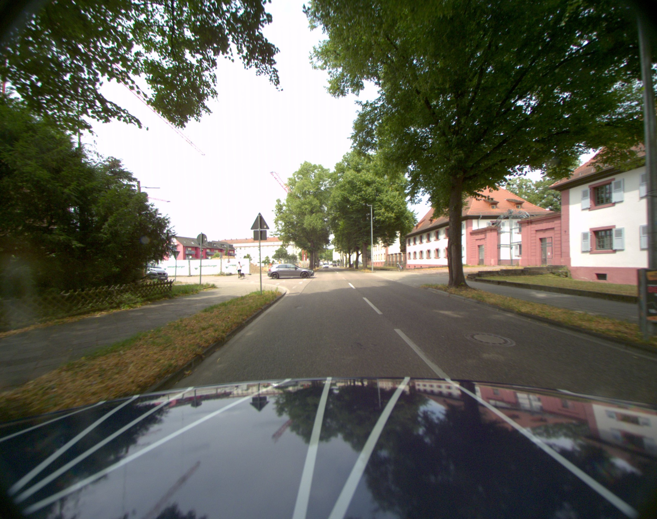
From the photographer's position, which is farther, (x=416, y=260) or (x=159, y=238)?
(x=416, y=260)

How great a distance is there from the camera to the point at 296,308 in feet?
27.6

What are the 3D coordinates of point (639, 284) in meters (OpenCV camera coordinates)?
(5.67, 0.41, 4.22)

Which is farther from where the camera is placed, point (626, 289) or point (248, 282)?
point (248, 282)

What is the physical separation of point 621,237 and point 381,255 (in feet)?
206

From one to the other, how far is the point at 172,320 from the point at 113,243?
3.51m

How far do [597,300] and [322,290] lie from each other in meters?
10.7

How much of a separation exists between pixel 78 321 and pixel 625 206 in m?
26.1

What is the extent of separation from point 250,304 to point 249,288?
652 cm

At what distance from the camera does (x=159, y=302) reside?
28.6 feet

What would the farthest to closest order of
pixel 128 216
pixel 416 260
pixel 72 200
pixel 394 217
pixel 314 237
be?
pixel 416 260, pixel 314 237, pixel 394 217, pixel 128 216, pixel 72 200

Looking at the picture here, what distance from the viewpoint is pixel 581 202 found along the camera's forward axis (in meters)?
16.4

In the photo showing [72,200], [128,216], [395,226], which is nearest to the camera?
[72,200]

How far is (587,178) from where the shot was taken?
1586 cm

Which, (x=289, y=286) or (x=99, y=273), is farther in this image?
(x=289, y=286)

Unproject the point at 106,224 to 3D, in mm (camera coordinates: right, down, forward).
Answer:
(-6778, -1142, 6996)

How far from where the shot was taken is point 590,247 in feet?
52.0

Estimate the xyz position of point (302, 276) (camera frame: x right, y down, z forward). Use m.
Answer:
(-2.52, 1.39, 21.61)

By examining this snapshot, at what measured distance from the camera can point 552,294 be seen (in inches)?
353

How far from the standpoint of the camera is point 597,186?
51.3 ft

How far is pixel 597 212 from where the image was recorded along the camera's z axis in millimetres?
15483

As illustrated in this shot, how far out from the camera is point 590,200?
52.0 feet

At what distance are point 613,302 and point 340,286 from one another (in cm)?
1005
